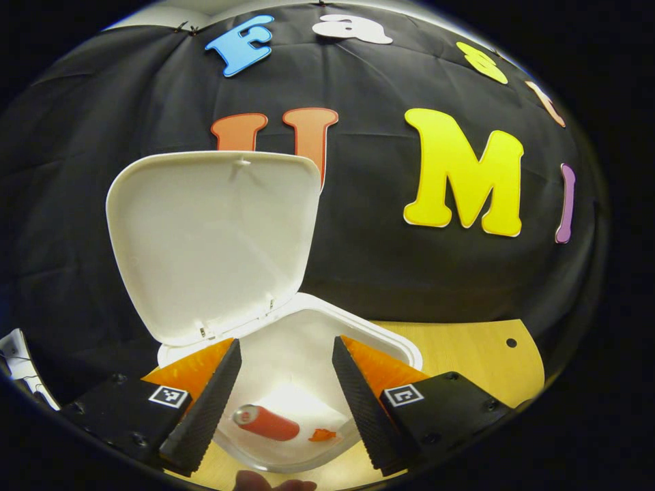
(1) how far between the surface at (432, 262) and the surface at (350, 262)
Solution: That's roughly 0.196m.
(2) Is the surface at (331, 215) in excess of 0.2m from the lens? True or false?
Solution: True.
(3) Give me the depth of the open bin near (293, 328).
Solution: 0.266m, roughly.
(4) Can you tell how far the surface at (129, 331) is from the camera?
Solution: Roughly 0.441m.
